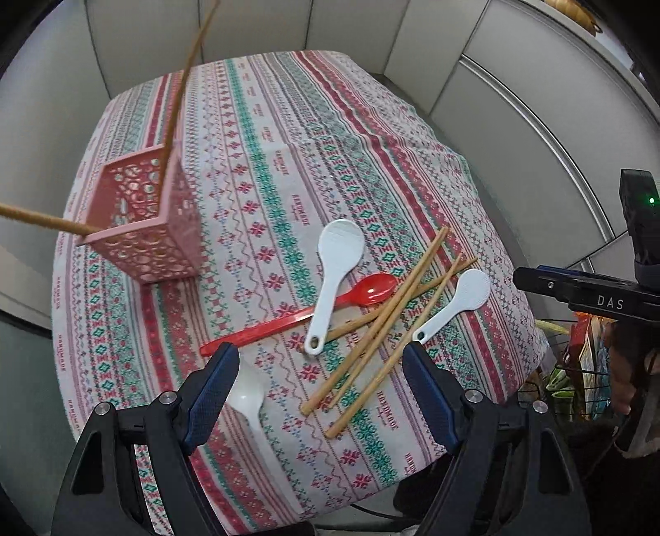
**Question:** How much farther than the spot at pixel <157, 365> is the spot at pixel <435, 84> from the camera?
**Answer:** 19.8 inches.

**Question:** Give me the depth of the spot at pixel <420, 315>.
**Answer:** 9.4 inches.

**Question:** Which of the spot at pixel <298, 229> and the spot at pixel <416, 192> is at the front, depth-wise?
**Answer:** The spot at pixel <298, 229>.

